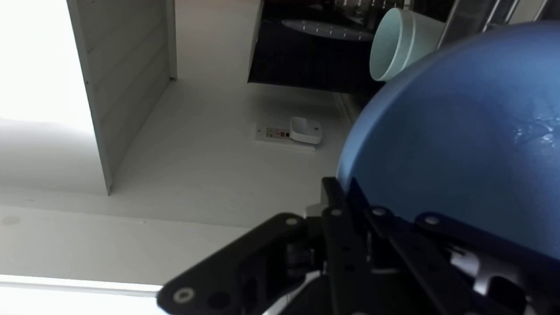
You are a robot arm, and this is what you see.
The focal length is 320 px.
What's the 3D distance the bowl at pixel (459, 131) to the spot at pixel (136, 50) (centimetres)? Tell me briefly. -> Approximately 46.7 cm.
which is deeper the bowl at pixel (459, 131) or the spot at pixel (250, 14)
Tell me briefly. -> The spot at pixel (250, 14) lies farther out.
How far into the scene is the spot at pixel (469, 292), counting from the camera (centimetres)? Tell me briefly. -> It's about 7.6 cm away.
